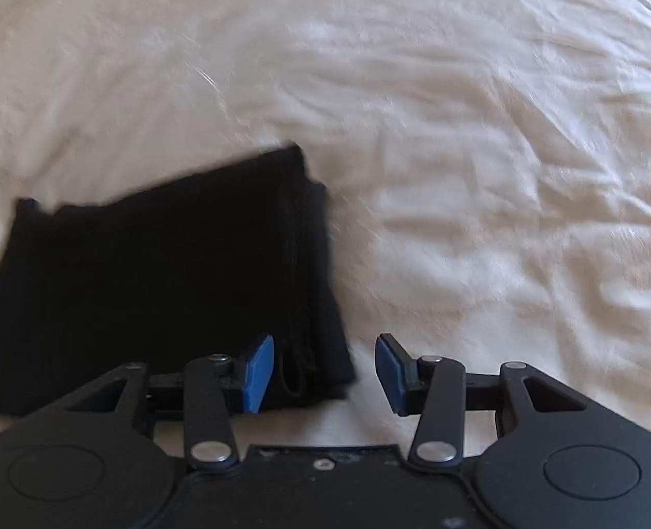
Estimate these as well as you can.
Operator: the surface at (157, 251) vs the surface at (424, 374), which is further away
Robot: Farther: the surface at (157, 251)
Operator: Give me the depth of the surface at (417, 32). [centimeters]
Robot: Roughly 29.7cm.
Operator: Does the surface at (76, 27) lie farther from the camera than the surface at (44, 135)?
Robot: Yes
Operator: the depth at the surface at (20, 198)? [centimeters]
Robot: The depth is 30.0cm.
